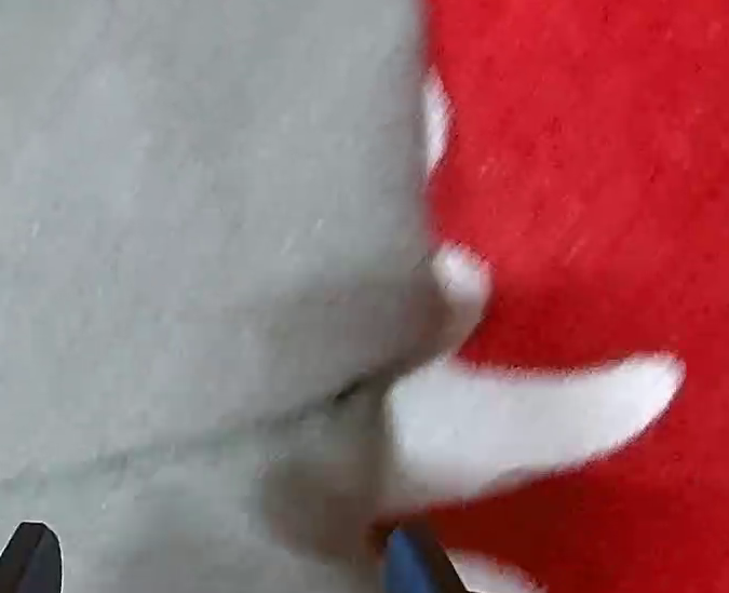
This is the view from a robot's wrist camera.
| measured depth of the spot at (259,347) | 17.6 cm |
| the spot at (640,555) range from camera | 15.0 cm |
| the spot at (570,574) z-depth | 15.2 cm |
